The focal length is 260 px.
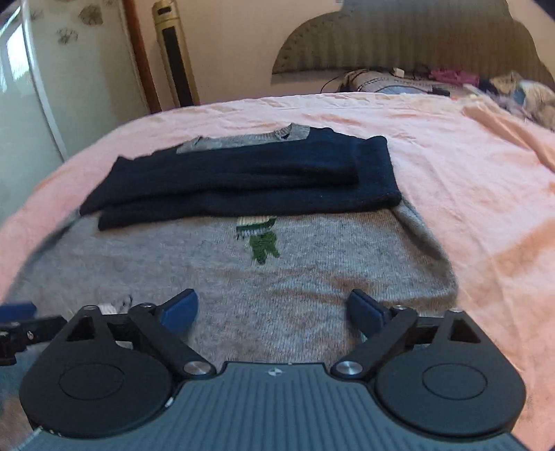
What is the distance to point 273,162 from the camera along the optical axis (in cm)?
27.3

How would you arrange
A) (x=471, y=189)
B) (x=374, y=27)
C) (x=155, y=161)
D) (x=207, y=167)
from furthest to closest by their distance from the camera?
(x=374, y=27)
(x=155, y=161)
(x=207, y=167)
(x=471, y=189)

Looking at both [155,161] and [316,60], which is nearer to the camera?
[155,161]

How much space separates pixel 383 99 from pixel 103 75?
1.265 m

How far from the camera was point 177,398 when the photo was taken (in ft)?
0.146

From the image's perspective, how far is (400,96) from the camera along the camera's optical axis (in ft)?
1.688

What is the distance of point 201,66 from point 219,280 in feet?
4.630

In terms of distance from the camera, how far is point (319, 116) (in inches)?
16.37

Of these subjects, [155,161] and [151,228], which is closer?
[151,228]

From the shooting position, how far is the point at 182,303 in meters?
0.115

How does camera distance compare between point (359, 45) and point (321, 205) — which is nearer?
point (321, 205)

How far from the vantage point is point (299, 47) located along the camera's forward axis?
106.4 centimetres

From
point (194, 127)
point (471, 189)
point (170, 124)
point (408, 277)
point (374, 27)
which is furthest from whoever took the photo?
point (374, 27)

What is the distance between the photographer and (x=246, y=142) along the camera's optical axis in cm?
36.8

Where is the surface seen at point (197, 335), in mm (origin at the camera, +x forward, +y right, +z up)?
(144, -47, -63)

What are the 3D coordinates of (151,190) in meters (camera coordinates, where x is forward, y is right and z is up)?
(0.268, -0.139, 0.047)

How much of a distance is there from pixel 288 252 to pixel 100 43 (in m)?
1.454

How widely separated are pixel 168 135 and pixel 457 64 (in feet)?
5.010

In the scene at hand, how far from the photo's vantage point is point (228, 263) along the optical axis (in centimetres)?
19.1

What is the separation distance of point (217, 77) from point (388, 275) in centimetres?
141.9

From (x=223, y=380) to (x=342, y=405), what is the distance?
0.090 ft

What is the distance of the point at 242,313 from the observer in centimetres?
15.6

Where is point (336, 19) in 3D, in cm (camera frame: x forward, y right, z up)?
(93.5, 30.8, 106.3)
